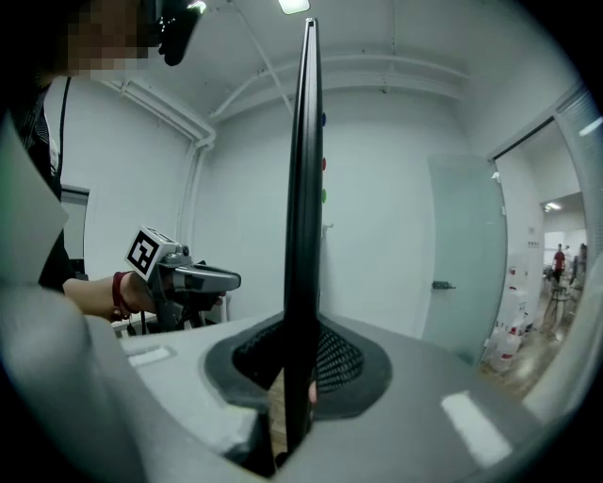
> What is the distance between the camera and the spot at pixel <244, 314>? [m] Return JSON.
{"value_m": 1.66}
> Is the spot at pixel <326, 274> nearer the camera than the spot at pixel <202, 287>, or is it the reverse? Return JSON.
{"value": "spot at pixel <202, 287>"}
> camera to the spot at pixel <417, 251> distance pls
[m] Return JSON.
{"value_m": 1.21}
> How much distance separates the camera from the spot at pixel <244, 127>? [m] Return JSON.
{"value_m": 1.74}
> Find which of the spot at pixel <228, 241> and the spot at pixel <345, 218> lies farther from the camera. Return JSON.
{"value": "spot at pixel <228, 241>"}
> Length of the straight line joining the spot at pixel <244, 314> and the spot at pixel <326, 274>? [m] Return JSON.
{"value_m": 1.18}
